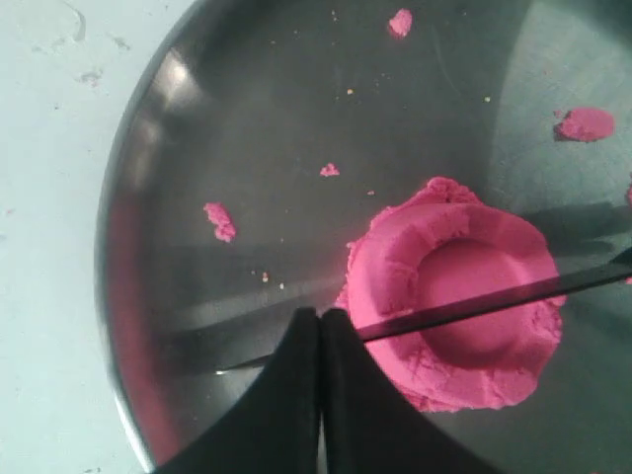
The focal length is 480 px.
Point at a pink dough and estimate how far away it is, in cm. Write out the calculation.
Location: (585, 123)
Opposite edges: (558, 124), (614, 124)
Size in pixels = 614 - 558 = 56 px
Physical size ≈ 2.3 cm
Depth = focal length * physical size / size in pixels = 480 * 2.3 / 56 = 19.7 cm
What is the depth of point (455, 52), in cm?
18.9
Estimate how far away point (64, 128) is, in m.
0.168
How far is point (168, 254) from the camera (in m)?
0.161
